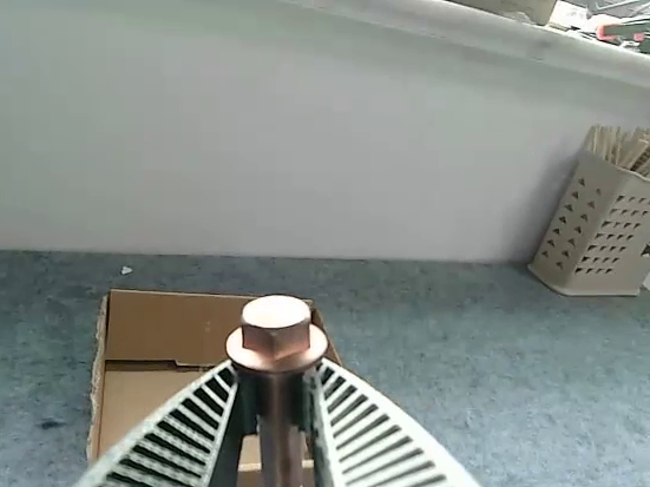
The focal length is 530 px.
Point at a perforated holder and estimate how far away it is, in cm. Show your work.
Pixel: (608, 212)
Edges: (581, 294), (637, 174)
Size in the image = √((637 - 581)² + (294 - 174)²) = 132 px
Actual size ≈ 15.2 cm
Distance from the camera = focal length · actual size / size in the image = 530 · 15.2 / 132 = 61.0 cm
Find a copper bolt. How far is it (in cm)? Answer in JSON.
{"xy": [277, 402], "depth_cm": 11.9}
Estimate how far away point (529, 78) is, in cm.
54.4
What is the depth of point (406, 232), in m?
0.605
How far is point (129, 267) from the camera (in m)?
0.487
